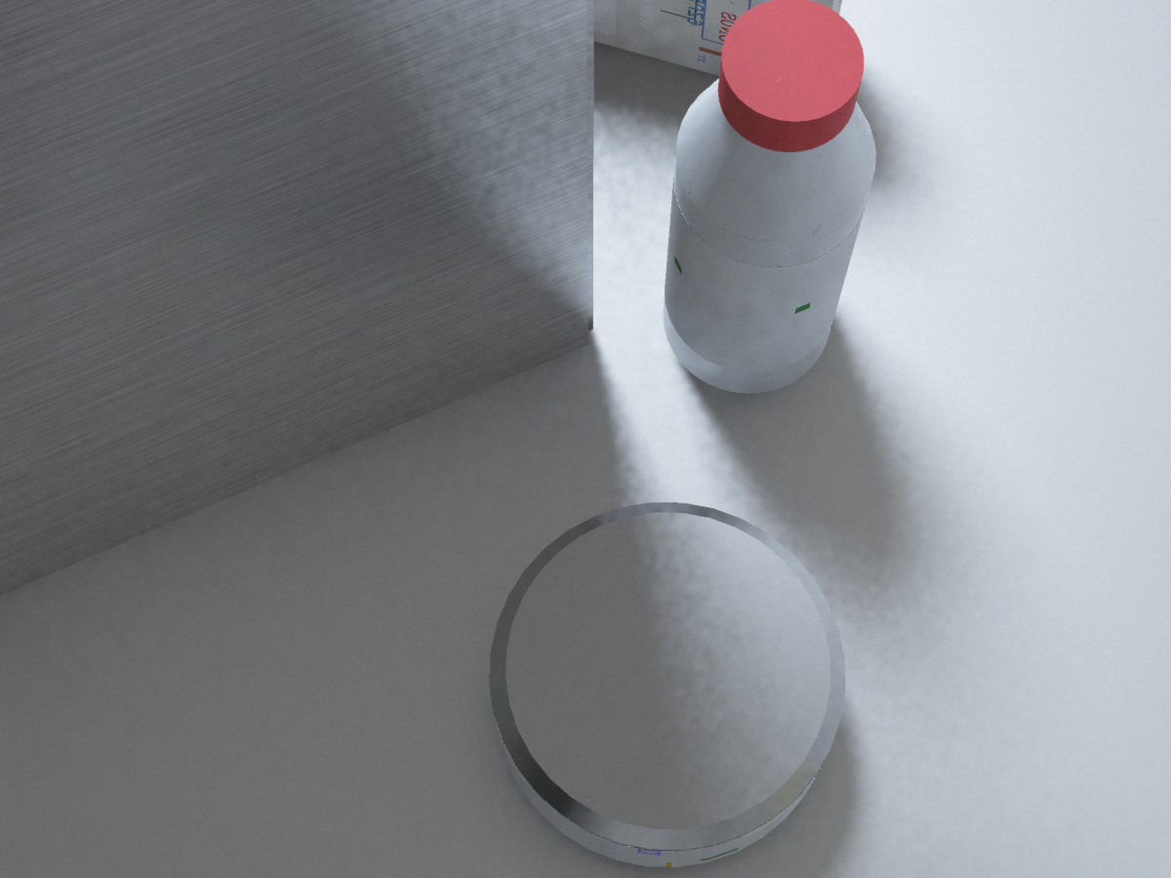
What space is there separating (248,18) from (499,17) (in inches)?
2.12

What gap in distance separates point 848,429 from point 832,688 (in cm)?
8.7

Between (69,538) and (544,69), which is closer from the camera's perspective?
(544,69)

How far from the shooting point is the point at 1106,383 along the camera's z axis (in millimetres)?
523

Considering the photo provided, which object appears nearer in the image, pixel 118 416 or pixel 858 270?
pixel 118 416

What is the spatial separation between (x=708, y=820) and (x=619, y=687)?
37mm

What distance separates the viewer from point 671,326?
515 millimetres

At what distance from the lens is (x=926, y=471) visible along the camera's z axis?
0.514 meters

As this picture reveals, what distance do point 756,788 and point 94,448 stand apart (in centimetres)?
17.3

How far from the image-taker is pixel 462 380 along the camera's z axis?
1.679ft

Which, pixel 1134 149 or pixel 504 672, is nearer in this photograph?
pixel 504 672

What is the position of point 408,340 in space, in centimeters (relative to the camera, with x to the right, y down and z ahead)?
(-4.3, -2.4, 47.5)

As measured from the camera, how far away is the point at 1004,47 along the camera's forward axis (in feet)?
1.838

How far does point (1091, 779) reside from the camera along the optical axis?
1.592 ft

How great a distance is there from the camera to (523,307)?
0.488 m

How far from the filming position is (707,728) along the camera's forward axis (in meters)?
0.455

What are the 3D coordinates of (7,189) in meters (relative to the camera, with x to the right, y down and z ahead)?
(-0.102, -0.044, 0.345)
